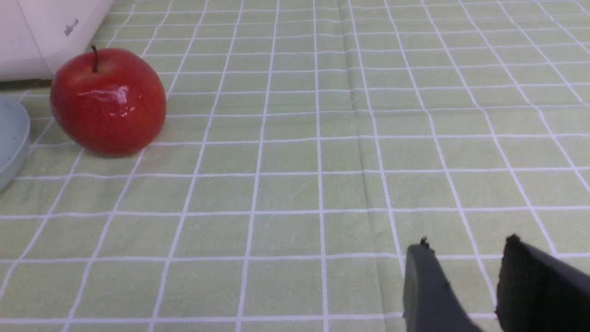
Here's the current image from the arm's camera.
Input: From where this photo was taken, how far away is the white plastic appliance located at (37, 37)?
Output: about 364 mm
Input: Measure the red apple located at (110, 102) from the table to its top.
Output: about 72 mm
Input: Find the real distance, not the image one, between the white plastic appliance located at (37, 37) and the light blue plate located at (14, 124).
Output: about 78 mm
